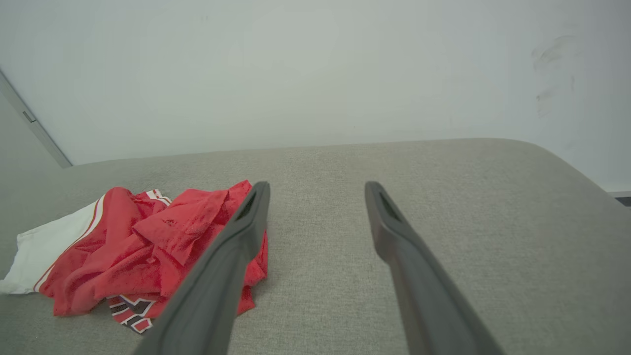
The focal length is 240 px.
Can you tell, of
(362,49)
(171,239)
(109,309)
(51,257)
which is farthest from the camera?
(362,49)

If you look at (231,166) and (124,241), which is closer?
(124,241)

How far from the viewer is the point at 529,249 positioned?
23.4cm

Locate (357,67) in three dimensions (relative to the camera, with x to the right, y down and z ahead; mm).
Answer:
(97, -240, 534)

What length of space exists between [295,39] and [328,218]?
16.33 inches

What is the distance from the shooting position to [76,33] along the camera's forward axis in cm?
55.1

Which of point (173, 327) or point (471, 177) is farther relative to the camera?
point (471, 177)

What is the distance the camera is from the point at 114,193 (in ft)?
1.091

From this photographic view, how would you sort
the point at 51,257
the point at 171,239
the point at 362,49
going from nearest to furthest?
the point at 171,239 → the point at 51,257 → the point at 362,49

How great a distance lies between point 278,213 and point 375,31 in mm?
429

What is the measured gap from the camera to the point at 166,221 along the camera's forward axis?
18.7 cm

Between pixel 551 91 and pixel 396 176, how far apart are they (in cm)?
49.0

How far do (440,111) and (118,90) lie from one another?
0.829 metres

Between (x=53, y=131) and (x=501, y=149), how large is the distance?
3.937 ft

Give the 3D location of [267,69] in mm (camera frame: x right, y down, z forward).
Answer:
(-106, -244, 554)

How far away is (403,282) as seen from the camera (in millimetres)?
68

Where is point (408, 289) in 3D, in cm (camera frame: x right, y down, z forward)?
(2.6, 3.1, 6.5)

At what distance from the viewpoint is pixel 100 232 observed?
1.027 ft

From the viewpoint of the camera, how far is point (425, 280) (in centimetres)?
6.4

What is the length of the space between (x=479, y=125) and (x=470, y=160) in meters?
0.274

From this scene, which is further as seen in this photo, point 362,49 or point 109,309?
point 362,49

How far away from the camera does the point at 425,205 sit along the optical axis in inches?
11.67

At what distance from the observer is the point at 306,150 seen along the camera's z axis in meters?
0.465
